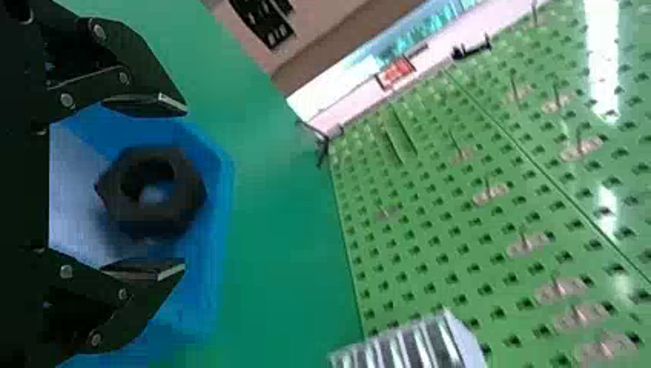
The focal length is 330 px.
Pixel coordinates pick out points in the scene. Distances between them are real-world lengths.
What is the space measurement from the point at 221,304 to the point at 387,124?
0.851 meters

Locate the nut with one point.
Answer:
(152,190)

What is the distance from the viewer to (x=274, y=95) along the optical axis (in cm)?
110.6

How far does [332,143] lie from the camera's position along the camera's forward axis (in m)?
1.251

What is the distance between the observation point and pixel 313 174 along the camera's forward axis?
1008 millimetres

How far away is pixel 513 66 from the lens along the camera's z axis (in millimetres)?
941

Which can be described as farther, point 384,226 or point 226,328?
point 384,226

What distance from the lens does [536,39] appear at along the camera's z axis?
953mm

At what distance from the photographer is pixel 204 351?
1.213 ft

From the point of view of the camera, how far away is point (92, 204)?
33.6cm

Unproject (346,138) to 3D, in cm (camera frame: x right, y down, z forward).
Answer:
(7.0, -17.7, 121.5)

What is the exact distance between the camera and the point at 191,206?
0.344 metres

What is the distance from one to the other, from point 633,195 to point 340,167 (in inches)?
29.48

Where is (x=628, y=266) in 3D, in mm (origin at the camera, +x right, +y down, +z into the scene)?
(487, 128, 530)

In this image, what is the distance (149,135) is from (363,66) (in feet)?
8.702

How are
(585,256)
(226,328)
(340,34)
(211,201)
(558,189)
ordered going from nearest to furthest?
(211,201) → (226,328) → (585,256) → (558,189) → (340,34)

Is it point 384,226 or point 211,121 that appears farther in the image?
point 384,226

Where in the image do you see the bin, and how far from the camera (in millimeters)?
(224, 177), 395 millimeters

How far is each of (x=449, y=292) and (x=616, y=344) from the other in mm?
259
